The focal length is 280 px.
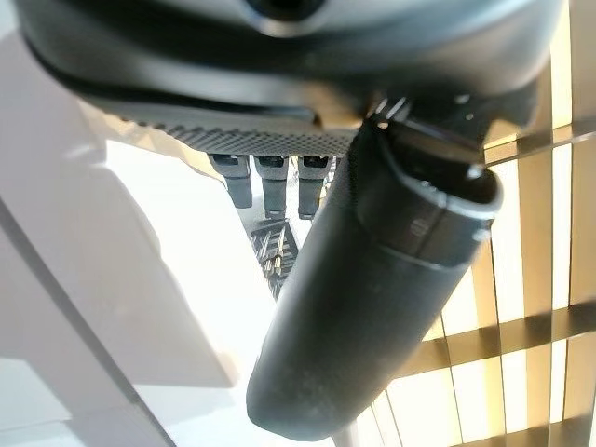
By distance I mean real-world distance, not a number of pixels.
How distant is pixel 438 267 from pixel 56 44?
0.237 feet

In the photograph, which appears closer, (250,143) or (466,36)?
(466,36)

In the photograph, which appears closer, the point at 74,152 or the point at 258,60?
the point at 258,60

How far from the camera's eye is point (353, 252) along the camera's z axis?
6.3 centimetres

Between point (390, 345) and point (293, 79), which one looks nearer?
point (293, 79)

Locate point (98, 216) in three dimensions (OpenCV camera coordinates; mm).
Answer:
(-79, -7, 108)

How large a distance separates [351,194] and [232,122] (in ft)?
0.10

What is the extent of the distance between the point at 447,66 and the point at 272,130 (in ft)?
0.12

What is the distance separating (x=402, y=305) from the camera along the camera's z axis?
2.48 inches

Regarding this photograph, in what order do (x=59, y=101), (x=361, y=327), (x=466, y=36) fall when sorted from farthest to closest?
(x=59, y=101)
(x=361, y=327)
(x=466, y=36)

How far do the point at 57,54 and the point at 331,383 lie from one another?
84 mm

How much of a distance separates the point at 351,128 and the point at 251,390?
80mm

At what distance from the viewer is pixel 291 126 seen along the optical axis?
2.44 inches

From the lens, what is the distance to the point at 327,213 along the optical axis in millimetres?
67

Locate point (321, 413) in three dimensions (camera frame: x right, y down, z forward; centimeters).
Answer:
(0.3, 4.9, 7.9)

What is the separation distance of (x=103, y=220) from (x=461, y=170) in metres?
0.12

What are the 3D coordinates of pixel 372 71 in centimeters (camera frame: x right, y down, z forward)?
(1.0, -2.6, 4.6)

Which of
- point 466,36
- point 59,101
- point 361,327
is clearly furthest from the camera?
point 59,101

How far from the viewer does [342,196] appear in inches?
2.49

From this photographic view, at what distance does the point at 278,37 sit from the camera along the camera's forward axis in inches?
1.58

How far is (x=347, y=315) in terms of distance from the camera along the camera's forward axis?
6.6cm

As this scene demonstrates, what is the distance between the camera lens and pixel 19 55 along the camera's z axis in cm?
8.8

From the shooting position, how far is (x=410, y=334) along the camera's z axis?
68 millimetres
